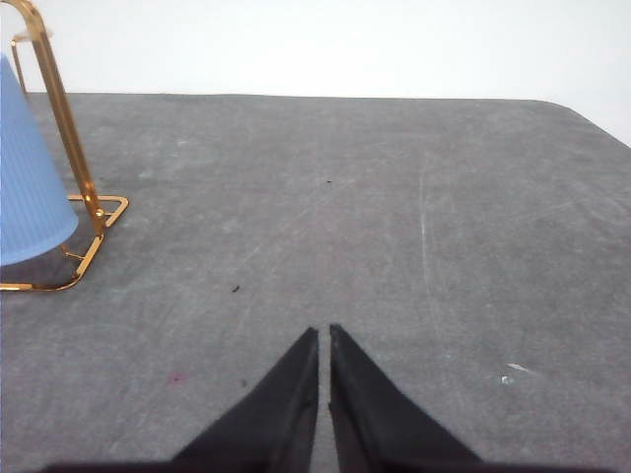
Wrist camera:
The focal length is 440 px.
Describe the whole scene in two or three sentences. A dark grey, slightly marked surface stretches back to a pale background. At the left edge, a light blue rounded object that looks like a cup is partly in view beside a copper-coloured metal frame. The blurry dark fingers of a gripper reach in from the bottom, and the rest of the surface is mostly empty.
Which is nearer to the camera, would you say: the point at (x=567, y=183) or the point at (x=366, y=51)? Answer in a sentence. It's the point at (x=567, y=183).
Which one is closer to the lens, the point at (x=233, y=32) or the cup at (x=29, y=192), in this image? Answer in a sentence. The cup at (x=29, y=192) is closer.
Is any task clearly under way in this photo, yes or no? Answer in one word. No
Please give distance of the cup at (x=29, y=192) from the point at (x=366, y=51). Answer in a sentence. My estimate is 510 millimeters.
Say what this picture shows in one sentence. A mostly bare dark grey surface with a light blue object and a shiny copper-coloured metal frame at the left edge, and dark gripper fingers at the bottom.
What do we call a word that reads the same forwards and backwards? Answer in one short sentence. It is called a palindrome.
